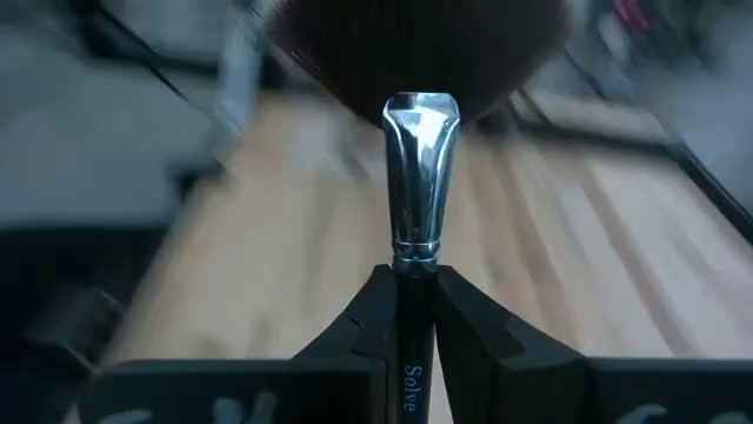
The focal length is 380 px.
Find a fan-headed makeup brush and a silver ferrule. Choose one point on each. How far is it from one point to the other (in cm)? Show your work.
Fan-headed makeup brush: at (419, 60), depth ≈ 10.9 cm
Silver ferrule: at (421, 113), depth ≈ 9.2 cm
Gap in the image plane ≈ 2.0 cm
Depth gap = 10.9 - 9.2 = 1.7 cm
Straight-line distance = √(gap in the image plane² + depth gap²) = √(2.0² + 1.7²) = 2.6 cm
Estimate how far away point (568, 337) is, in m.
0.364
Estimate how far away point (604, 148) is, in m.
0.640
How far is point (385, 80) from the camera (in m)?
0.110
